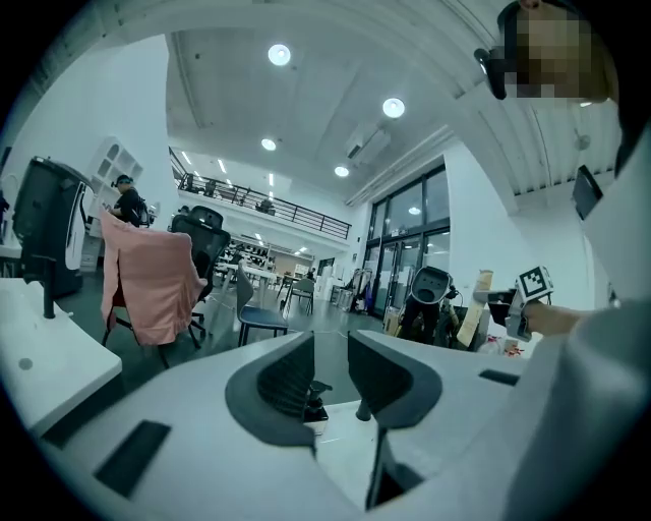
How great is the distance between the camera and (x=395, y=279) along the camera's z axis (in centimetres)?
412.6

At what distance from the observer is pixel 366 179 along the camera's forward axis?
5.945 meters

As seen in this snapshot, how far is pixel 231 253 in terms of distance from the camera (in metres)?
5.129

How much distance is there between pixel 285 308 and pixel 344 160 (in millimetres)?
5623

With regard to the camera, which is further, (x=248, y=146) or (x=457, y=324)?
(x=248, y=146)

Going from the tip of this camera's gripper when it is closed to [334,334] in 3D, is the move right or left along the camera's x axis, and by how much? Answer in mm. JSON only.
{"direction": "right", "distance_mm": 97}

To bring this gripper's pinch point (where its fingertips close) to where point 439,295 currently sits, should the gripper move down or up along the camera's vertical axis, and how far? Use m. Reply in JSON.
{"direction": "down", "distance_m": 0.289}

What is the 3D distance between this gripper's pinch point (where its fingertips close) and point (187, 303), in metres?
1.070

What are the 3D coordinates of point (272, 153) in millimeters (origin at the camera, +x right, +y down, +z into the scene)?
(-2266, -4289, 5343)

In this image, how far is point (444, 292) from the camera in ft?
3.883

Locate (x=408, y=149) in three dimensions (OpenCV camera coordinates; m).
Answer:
(2.579, -3.494, 3.962)

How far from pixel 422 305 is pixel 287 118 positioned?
6287 millimetres

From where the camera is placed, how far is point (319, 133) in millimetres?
4530

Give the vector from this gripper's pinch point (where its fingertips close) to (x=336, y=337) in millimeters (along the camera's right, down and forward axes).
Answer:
(123, 1177, 2109)

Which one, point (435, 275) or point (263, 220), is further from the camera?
point (263, 220)

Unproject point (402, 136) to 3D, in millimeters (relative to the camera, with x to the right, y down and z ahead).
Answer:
(2306, -3759, 3735)

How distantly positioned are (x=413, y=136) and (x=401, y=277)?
14.108 feet

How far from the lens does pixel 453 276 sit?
2.333 metres

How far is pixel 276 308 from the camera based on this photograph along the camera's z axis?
10.051 ft

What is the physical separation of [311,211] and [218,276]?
4.369m

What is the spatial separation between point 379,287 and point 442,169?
392.5cm

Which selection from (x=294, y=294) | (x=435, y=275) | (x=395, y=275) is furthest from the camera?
(x=395, y=275)

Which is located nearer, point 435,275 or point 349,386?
point 349,386

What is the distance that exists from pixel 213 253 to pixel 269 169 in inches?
242.60

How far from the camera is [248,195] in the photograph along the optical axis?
569.5cm

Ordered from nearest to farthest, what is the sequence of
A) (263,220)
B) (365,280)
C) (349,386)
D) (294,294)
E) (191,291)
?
(191,291), (349,386), (294,294), (365,280), (263,220)

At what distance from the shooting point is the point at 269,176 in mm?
6014
